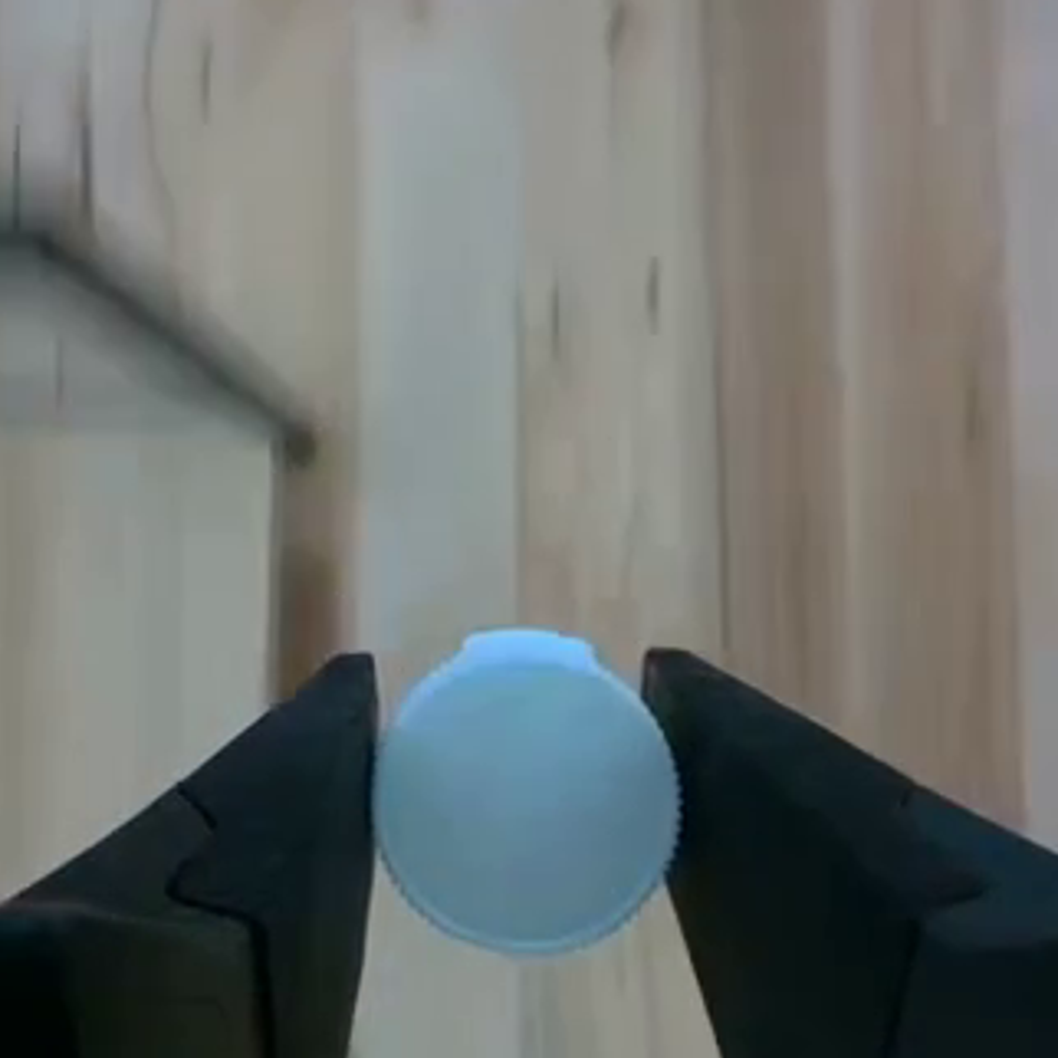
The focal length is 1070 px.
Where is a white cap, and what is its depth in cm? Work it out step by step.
Position in the image: (520, 780)
Opposite edges: (414, 689), (635, 909)
Size in pixels = sqrt((635 - 414)**2 + (909 - 689)**2) = 312 px
True size ~ 2.6 cm
Distance from the camera = focal length * true size / size in pixels = 1070 * 2.6 / 312 = 8.9 cm
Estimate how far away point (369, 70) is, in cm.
30.3
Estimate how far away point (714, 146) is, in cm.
29.3
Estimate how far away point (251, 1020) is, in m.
0.06
